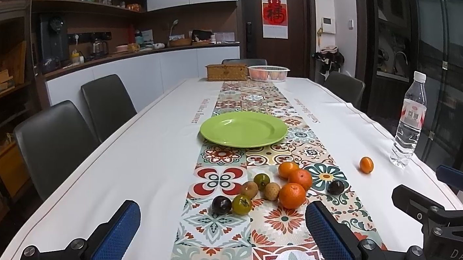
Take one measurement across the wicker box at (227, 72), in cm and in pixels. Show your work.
Physical size ≈ 24.5 cm
Edges: (207, 72), (247, 72)
Size in the image = 247 − 207 = 40 px
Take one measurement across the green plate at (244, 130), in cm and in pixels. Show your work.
Physical size ≈ 21.3 cm
Edges: (200, 129), (287, 129)
Size in the image = 287 − 200 = 87 px
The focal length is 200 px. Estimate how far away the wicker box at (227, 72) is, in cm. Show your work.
Distance from the camera = focal length × physical size / size in the image = 200 × 24.5 / 40 = 122.5 cm
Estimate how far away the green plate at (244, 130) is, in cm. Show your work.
Distance from the camera = focal length × physical size / size in the image = 200 × 21.3 / 87 = 49.0 cm
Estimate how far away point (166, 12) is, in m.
1.95
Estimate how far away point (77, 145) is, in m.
0.71
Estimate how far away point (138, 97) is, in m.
1.56
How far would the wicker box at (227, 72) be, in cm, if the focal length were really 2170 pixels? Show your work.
Distance from the camera = focal length × physical size / size in the image = 2170 × 24.5 / 40 = 1329.1 cm
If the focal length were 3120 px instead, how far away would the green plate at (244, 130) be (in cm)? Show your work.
Distance from the camera = focal length × physical size / size in the image = 3120 × 21.3 / 87 = 763.9 cm
